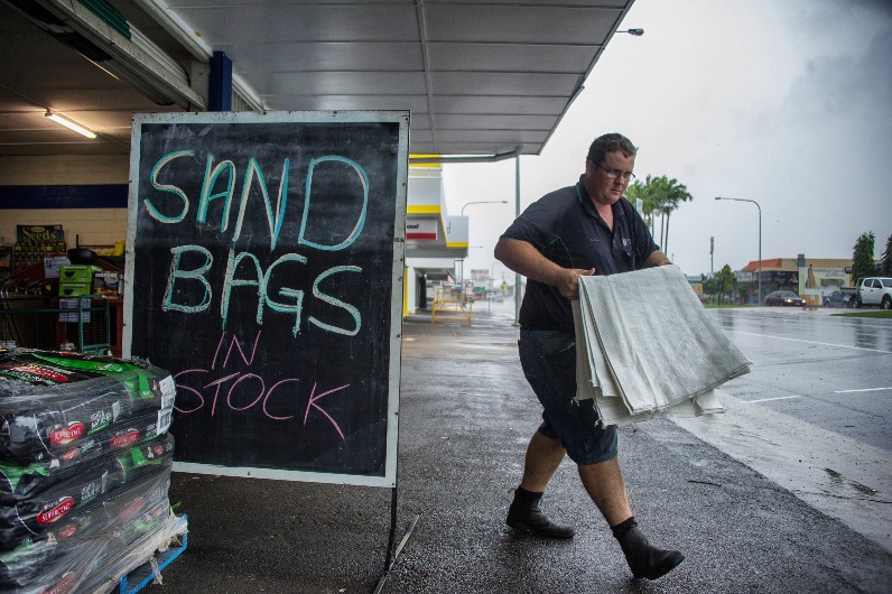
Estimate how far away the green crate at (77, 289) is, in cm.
641.8
